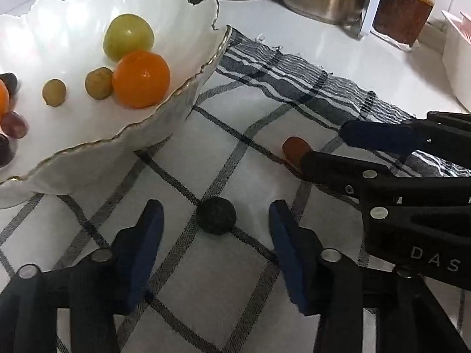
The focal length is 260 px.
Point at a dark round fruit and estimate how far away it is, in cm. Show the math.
Pixel: (217, 216)
Opposite edges: (195, 209), (236, 221)
Size in pixels = sqrt((236 - 195)^2 + (221 - 209)^2) = 43 px
Physical size ≈ 2.3 cm
Depth = focal length * physical size / size in pixels = 260 * 2.3 / 43 = 13.9 cm
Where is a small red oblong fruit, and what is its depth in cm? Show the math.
Pixel: (295, 147)
Opposite edges: (287, 161), (305, 141)
Size in pixels = sqrt((305 - 287)^2 + (161 - 141)^2) = 27 px
Physical size ≈ 1.9 cm
Depth = focal length * physical size / size in pixels = 260 * 1.9 / 27 = 18.3 cm
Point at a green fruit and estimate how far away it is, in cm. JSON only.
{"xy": [128, 37], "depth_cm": 20.8}
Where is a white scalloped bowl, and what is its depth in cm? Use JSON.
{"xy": [176, 28], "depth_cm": 23.0}
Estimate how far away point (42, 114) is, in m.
0.190
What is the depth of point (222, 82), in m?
0.235
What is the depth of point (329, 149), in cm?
18.7
